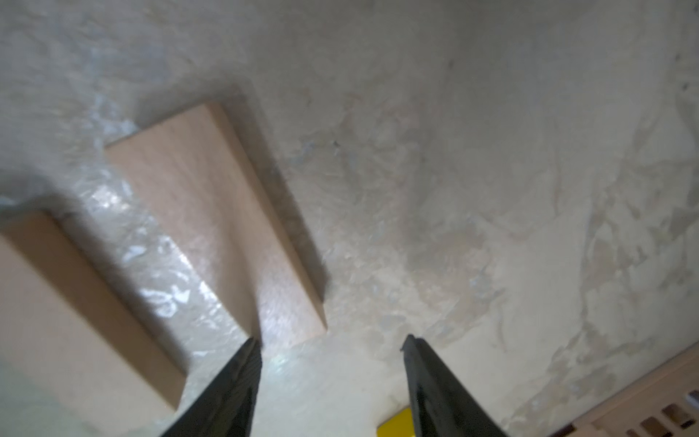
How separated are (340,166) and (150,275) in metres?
0.081

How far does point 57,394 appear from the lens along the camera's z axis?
0.090 m

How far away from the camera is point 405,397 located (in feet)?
0.513

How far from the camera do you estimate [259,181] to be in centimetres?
8.4

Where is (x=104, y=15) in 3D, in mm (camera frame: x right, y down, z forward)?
(-60, -47, 62)

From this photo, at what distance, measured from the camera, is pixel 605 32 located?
8.9 cm

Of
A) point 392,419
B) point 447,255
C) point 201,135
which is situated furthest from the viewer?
point 392,419

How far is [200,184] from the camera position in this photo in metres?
0.070

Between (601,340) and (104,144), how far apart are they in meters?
0.301

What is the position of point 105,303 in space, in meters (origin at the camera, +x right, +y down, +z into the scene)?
(-0.084, 0.030, 0.088)

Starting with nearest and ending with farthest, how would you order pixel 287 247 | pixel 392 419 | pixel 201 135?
pixel 201 135, pixel 287 247, pixel 392 419

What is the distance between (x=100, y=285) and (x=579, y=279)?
234 mm

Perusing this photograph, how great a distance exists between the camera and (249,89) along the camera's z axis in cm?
7.5

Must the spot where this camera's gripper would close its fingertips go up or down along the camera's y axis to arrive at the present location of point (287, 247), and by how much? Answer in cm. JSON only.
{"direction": "up", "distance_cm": 3.9}

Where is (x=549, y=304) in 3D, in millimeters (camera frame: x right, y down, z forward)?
(126, 52, 148)

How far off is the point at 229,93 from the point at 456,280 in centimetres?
12.3

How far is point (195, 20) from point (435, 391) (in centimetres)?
12.0

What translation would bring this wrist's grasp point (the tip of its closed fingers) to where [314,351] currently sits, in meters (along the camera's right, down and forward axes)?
(-0.014, 0.016, 0.030)

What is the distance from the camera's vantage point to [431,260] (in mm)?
115

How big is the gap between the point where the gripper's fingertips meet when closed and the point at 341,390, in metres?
0.065

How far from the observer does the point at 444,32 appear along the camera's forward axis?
79mm

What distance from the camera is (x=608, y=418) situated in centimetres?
23.0

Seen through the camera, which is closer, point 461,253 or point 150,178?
point 150,178

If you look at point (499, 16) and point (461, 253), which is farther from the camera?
point (461, 253)

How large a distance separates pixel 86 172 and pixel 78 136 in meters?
0.010

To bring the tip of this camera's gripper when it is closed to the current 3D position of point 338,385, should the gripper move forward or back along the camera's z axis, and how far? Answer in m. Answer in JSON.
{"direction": "forward", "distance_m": 0.044}

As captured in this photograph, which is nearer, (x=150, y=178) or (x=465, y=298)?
(x=150, y=178)
